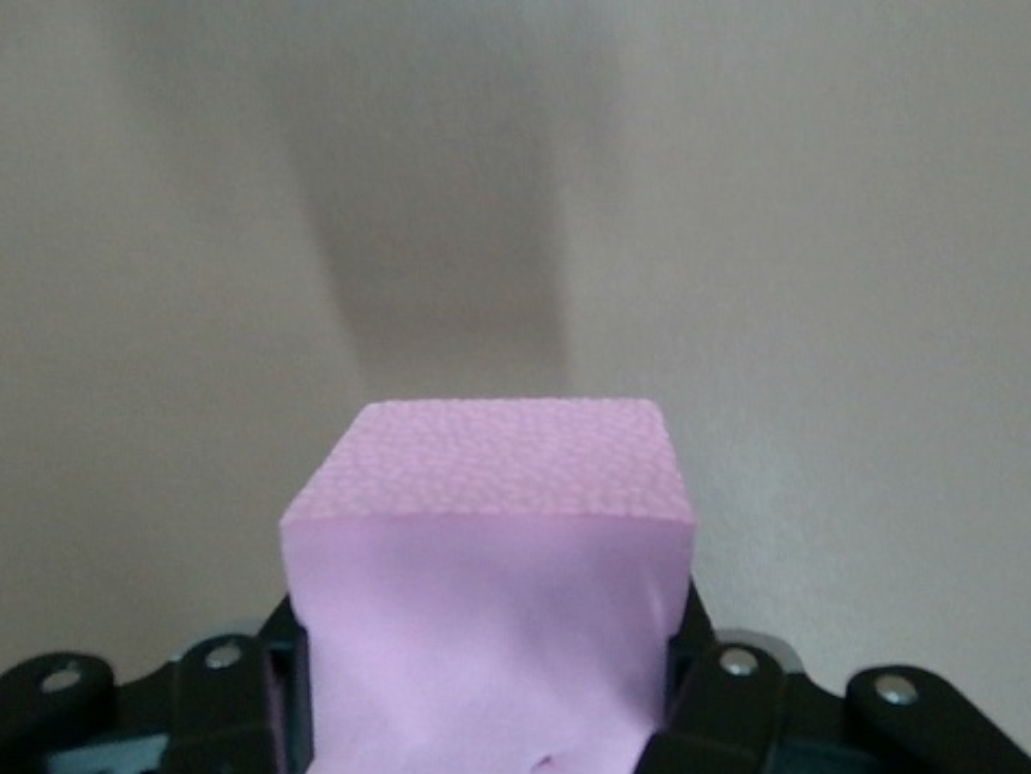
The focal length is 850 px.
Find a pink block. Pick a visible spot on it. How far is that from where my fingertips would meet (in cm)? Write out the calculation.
Where the fingertips would meet: pixel (503, 610), depth: about 16.4 cm
Pink block: pixel (489, 552), depth: about 12.3 cm
Forward = object depth - fingertip depth = 12.3 - 16.4 = -4.1 cm
Right of the fingertips: about 0.1 cm
Down from the fingertips: about -2.4 cm
Distance = sqrt(forward^2 + right^2 + down^2) = sqrt((-4.1)^2 + 0.1^2 + (-2.4)^2) = 4.8 cm
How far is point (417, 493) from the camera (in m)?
0.128
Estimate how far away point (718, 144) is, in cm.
25.4
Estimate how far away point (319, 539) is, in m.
0.123
